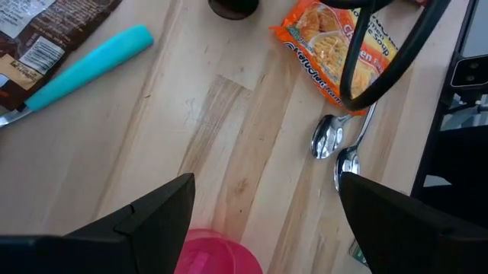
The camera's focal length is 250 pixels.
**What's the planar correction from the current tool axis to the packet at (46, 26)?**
It's 16.0 centimeters to the left and 7.3 centimeters up in the gripper's frame.

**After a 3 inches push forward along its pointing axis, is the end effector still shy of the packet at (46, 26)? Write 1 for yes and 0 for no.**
1

